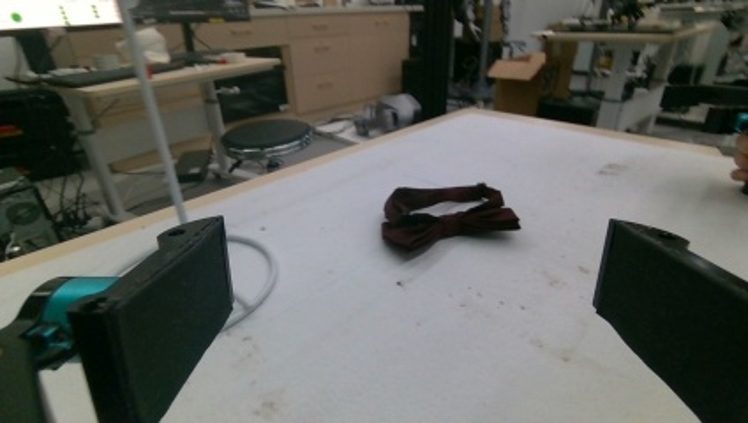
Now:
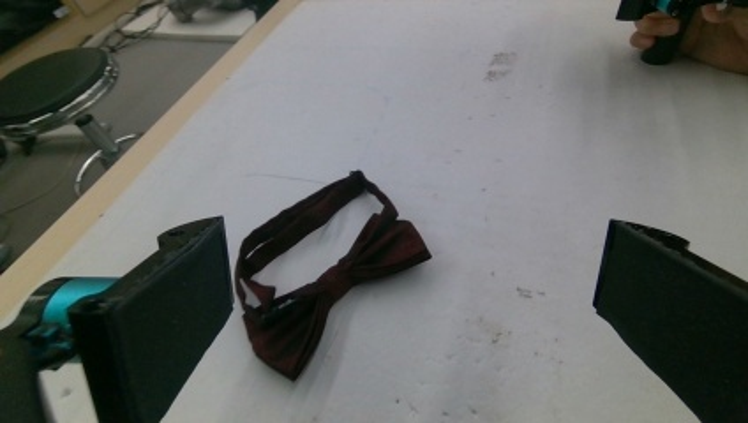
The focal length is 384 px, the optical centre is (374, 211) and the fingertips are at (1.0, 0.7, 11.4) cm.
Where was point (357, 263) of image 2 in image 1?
[468, 216]
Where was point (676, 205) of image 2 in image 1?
[738, 265]
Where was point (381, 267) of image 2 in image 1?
[486, 221]
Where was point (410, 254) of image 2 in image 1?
[507, 218]
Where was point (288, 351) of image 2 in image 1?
[407, 240]
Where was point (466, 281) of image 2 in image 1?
[542, 254]
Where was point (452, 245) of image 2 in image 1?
[537, 237]
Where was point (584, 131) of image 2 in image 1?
[670, 214]
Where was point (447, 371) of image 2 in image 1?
[510, 286]
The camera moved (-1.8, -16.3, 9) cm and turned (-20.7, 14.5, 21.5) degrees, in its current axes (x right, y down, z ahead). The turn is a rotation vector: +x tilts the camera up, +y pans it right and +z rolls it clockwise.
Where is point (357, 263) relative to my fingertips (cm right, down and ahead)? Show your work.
Same point in image 1: (468, 216)
Lens distortion: small
Corrected for the turn = (468, 216) rotated by (20.7, -14.5, -21.5) degrees = (342, 57)
Shift in y = 57 - 263 = -206 px
Pixels from centre = 57 - 211 = -154 px
Depth = (focal length · move down - pixels from centre · move ahead) / shift = (384 · (-16.3) - (-154) · 9) / (-206) = (-6259.2 - (-1386)) / (-206) = -4873.2 / (-206) = 23.7 cm
Right of the camera = (x - centre x) · depth / focal length = (357 - 374) · 23.7 / 384 = -1.0 cm
Down from the camera = (y - centre y) · depth / focal length = (263 - 211) · 23.7 / 384 = 3.2 cm
From the fingertips = (right, down, depth) - fingertips = (-1.0, 3.2, 23.7) - (1.0, 0.7, 11.4) = (-2.0, 2.5, 12.3) cm
Would the fingertips close on that exact spot? no
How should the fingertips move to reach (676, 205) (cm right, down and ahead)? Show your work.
Same point in image 1: (738, 265)
Lens distortion: small
Corrected for the turn = (738, 265) rotated by (20.7, -14.5, -21.5) degrees = (576, 23)
Shift in y = 23 - 205 = -182 px
Pixels from centre = 23 - 211 = -188 px
Depth = (focal length · move down - pixels from centre · move ahead) / shift = (384 · (-16.3) - (-188) · 9) / (-182) = (-6259.2 - (-1692)) / (-182) = -4567.2 / (-182) = 25.1 cm
Right of the camera ≈ 20.0 cm
Down from the camera ≈ -0.4 cm
From the fingertips = (right, down, depth) - fingertips = (20.0, -0.4, 25.1) - (1.0, 0.7, 11.4) = (19.0, -1.1, 13.7) cm
Would the fingertips close on that exact spot? no
